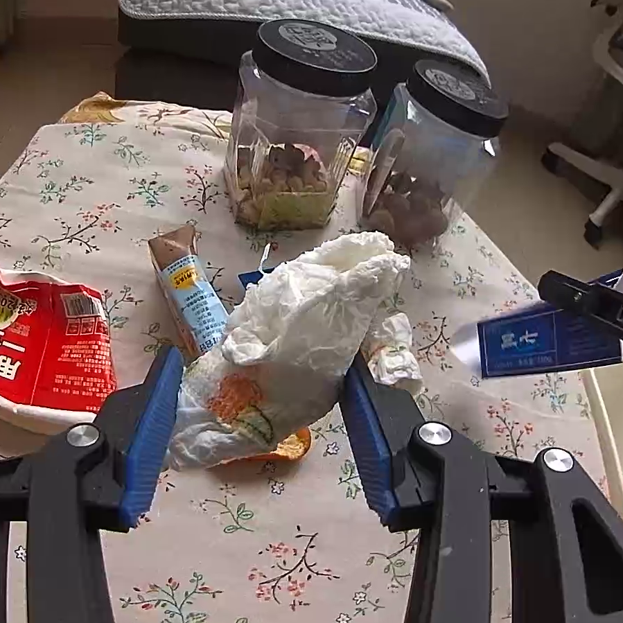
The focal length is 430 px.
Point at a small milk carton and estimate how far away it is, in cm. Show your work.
Position in the image: (192, 304)
Edge pixels: (167, 300), (210, 283)
Size in pixels = √((210 − 167)² + (300 − 283)²) = 46 px
Real size ≈ 3.0 cm
Distance from the camera = focal length × real size / size in pixels = 430 × 3.0 / 46 = 28.0 cm
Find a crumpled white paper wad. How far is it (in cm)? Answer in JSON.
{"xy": [310, 325], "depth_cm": 10.8}
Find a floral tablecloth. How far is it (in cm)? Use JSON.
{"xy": [240, 560], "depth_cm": 20.9}
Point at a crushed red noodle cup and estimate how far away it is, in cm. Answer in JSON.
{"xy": [25, 346], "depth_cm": 23.7}
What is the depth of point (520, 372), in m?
0.244
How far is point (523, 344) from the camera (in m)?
0.244
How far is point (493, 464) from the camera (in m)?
0.068
